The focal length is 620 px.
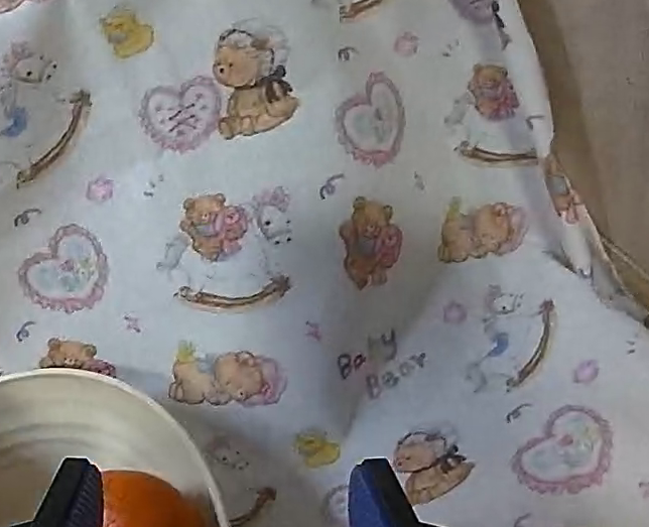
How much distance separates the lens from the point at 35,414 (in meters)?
0.22

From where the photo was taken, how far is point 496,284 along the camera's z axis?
257 mm

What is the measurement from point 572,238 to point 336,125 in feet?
0.34

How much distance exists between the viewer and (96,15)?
184 millimetres

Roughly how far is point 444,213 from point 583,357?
81mm

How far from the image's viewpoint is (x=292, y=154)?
21.2 cm

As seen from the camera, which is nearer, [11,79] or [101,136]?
[11,79]

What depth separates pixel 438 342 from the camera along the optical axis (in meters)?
0.25

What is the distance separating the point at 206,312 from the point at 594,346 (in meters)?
0.14

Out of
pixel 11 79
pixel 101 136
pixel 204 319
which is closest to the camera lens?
pixel 11 79

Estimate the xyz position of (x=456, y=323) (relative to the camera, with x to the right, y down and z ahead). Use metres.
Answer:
(0.054, 0.024, 0.250)

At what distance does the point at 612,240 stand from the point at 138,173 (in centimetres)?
18.7

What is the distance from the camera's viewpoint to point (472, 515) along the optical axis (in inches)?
7.09

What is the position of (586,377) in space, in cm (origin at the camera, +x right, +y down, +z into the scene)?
(9.5, 3.9, 20.6)

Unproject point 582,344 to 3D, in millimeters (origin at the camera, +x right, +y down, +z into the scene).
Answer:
(98, 28, 217)

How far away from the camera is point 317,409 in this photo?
229mm

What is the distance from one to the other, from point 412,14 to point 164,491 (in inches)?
7.41

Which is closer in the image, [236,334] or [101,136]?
[101,136]

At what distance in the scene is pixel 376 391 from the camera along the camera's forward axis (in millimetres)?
239

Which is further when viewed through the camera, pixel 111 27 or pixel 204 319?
pixel 204 319

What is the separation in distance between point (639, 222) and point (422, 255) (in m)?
0.09

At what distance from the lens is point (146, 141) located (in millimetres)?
207

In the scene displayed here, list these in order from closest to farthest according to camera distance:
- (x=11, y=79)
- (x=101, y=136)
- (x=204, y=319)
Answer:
(x=11, y=79) < (x=101, y=136) < (x=204, y=319)
